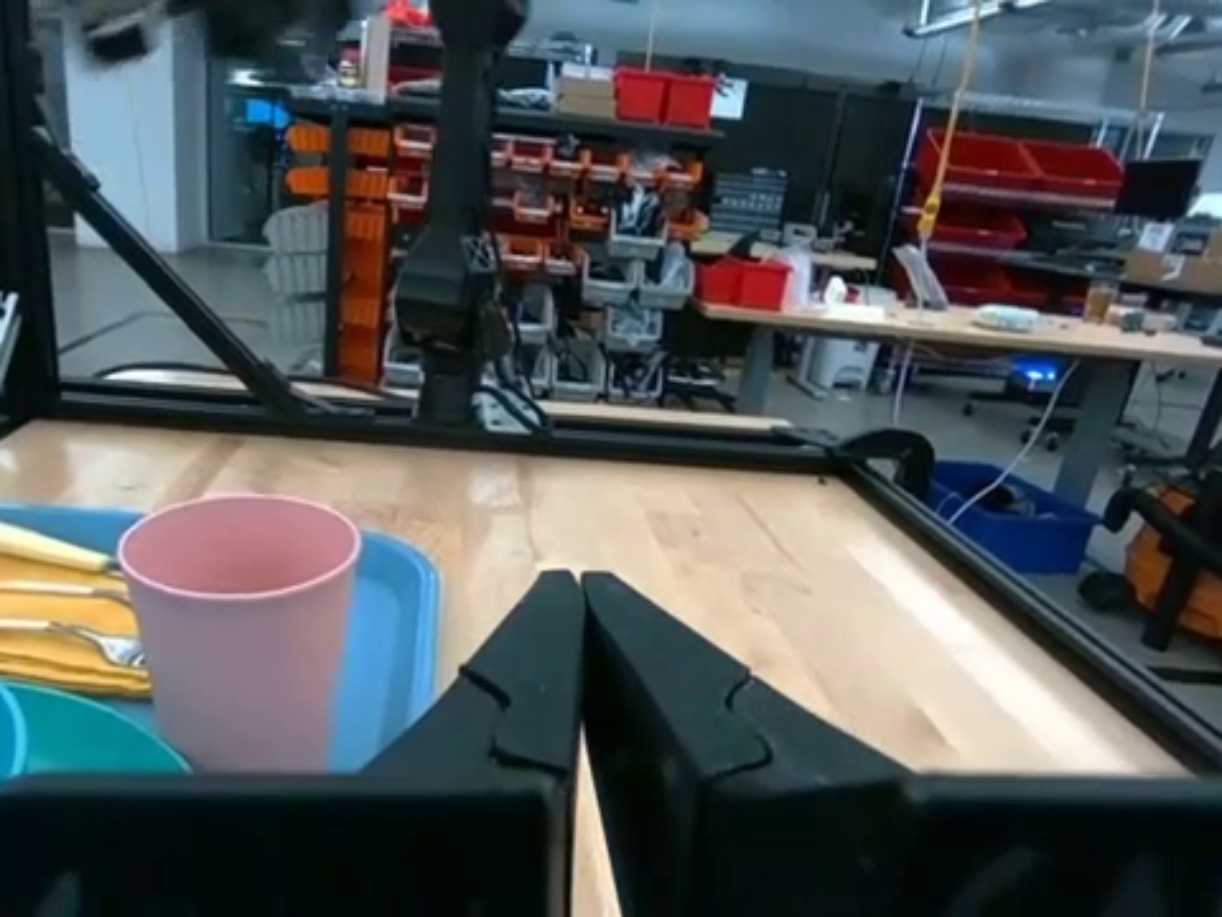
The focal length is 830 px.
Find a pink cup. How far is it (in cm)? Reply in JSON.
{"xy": [238, 561], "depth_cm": 30.8}
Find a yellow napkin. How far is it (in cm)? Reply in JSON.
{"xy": [57, 661], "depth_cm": 35.8}
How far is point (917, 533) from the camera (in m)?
0.603
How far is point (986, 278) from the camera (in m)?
3.552
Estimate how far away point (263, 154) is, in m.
4.522
